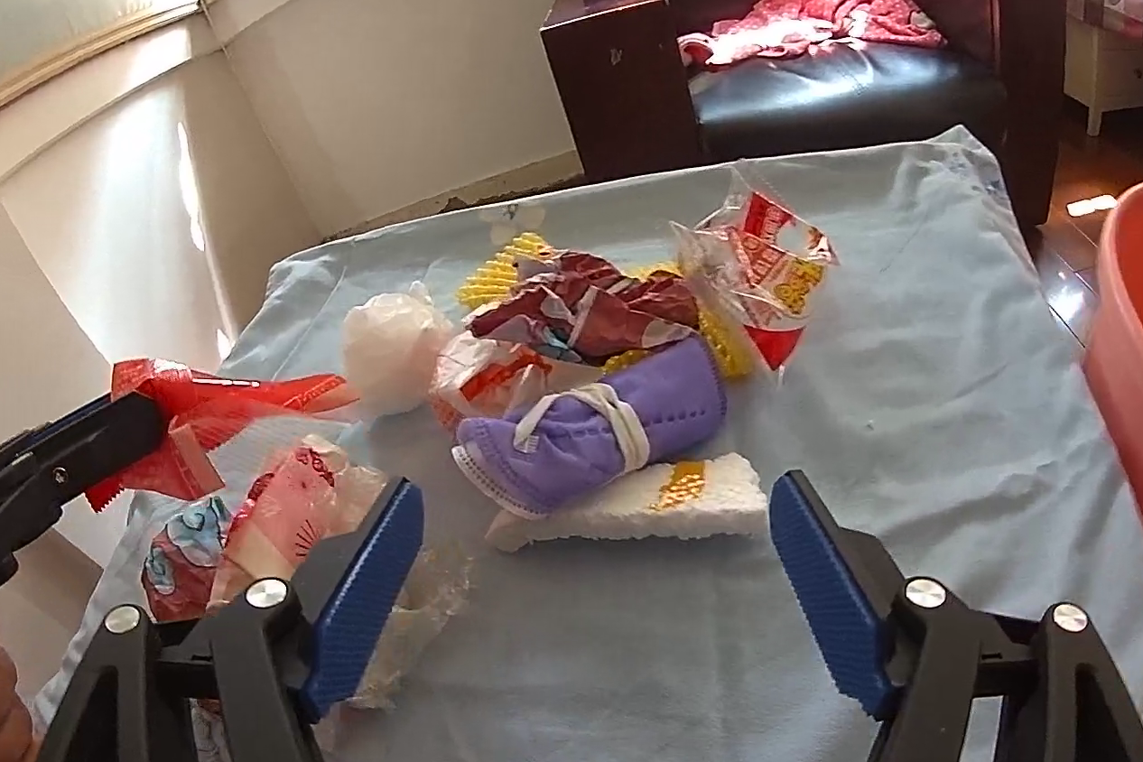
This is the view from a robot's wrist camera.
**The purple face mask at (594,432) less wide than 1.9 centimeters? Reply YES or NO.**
NO.

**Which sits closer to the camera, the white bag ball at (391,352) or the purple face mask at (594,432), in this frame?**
The purple face mask.

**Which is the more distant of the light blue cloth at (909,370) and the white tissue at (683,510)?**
The light blue cloth.

